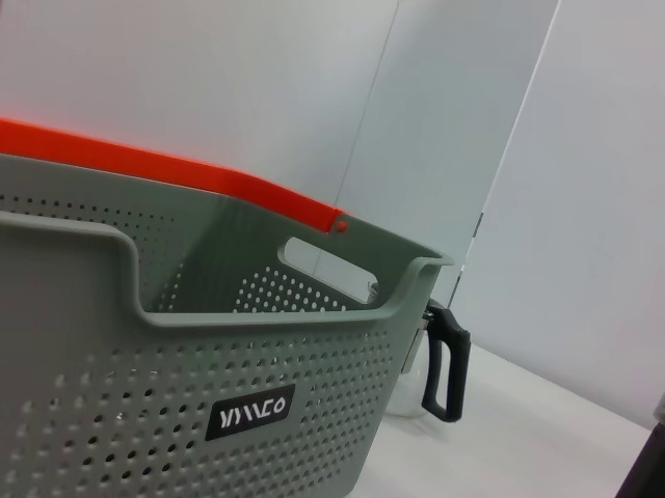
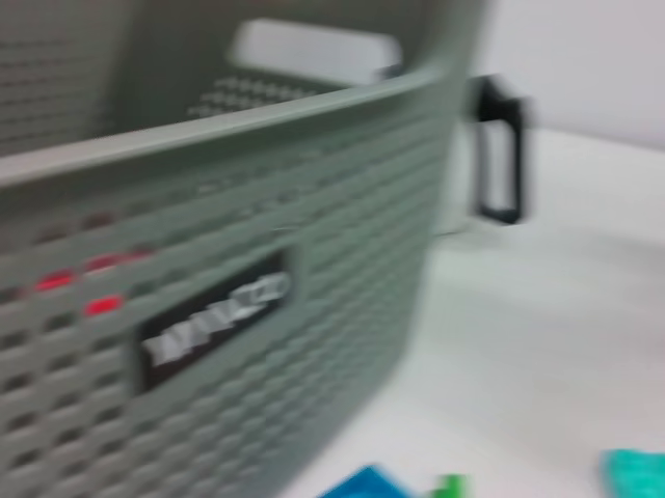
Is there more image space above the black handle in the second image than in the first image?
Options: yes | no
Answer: no
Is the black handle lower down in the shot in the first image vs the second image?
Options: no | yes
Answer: yes
